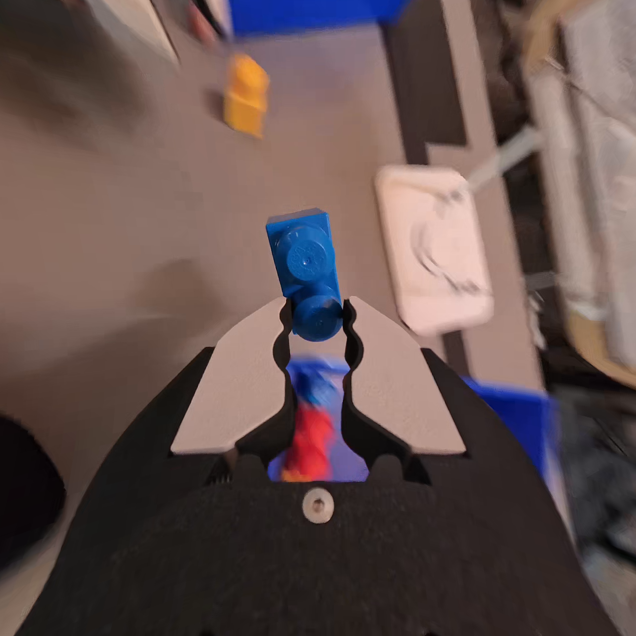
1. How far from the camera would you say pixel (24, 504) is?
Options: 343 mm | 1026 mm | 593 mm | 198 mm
198 mm
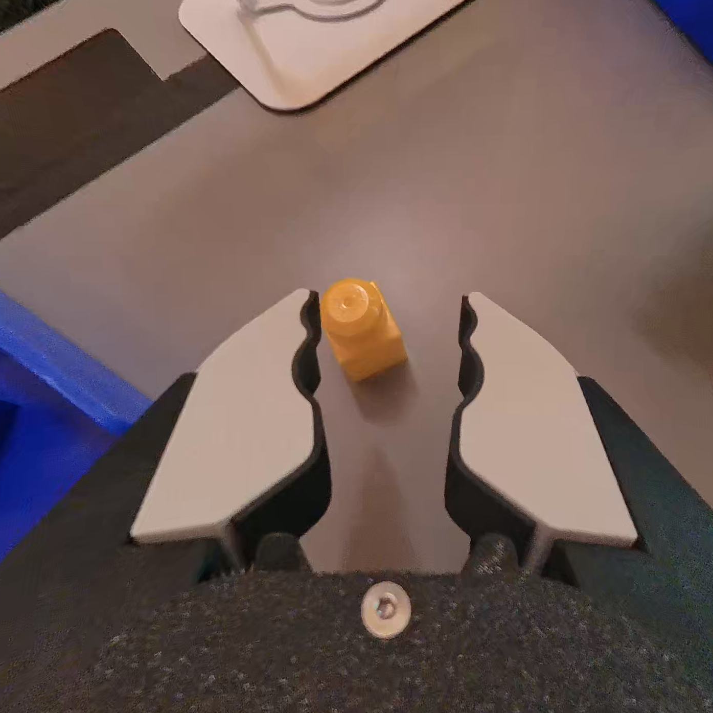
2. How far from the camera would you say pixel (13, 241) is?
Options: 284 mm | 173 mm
284 mm
